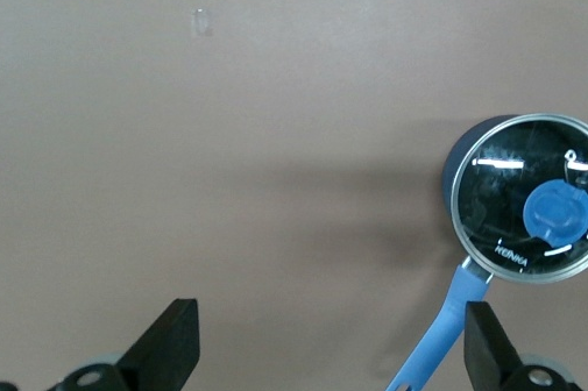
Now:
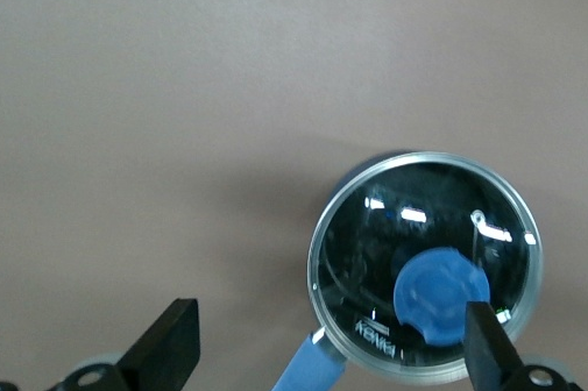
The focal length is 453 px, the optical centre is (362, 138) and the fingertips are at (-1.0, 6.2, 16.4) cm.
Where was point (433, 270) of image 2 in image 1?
[547, 196]
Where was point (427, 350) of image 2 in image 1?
[542, 263]
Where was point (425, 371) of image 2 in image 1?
[551, 273]
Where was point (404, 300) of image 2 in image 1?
[531, 221]
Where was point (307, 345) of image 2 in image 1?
[460, 270]
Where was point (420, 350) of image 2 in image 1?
[536, 265]
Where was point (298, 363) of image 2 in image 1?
[456, 284]
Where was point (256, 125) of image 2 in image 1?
[379, 120]
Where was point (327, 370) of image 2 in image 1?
[479, 285]
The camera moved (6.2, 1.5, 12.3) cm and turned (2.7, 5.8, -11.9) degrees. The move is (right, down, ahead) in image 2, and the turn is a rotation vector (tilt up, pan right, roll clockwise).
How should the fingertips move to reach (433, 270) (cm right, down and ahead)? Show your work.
Same point in image 1: (547, 196)
Lens distortion: small
Corrected for the turn = (547, 196) rotated by (-2.7, -5.8, 11.9) degrees = (480, 247)
Parallax in x = 480 - 433 = 47 px
Pixels from centre = 480 - 362 = 118 px
Depth = (focal length * move right - pixels from centre * move ahead) / parallax = (453 * 6.2 - 118 * 12.3) / 47 = (2808.6 - 1451.4) / 47 = 1357.2 / 47 = 28.9 cm
Right of the camera = (x - centre x) * depth / focal length = (433 - 362) * 28.9 / 453 = 4.5 cm
Down from the camera = (y - centre y) * depth / focal length = (270 - 138) * 28.9 / 453 = 8.4 cm
From the fingertips = (right, down, depth) - fingertips = (4.5, 8.4, 28.9) - (-1.0, 6.2, 16.4) = (5.5, 2.2, 12.5) cm
Would closing now pinch that exact spot? no
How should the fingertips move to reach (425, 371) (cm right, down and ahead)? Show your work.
Same point in image 1: (551, 273)
Lens distortion: small
Corrected for the turn = (551, 273) rotated by (-2.7, -5.8, 11.9) degrees = (469, 323)
Parallax in y = 323 - 371 = -48 px
Pixels from centre = 323 - 138 = 185 px
Depth = (focal length * move down - pixels from centre * move ahead) / parallax = (453 * 1.5 - 185 * 12.3) / (-48) = (679.5 - 2275.5) / (-48) = -1596 / (-48) = 33.2 cm
Right of the camera: about 4.7 cm
Down from the camera: about 17.2 cm
From the fingertips = (right, down, depth) - fingertips = (4.7, 17.2, 33.2) - (-1.0, 6.2, 16.4) = (5.7, 11.0, 16.8) cm
Would closing now pinch that exact spot? no
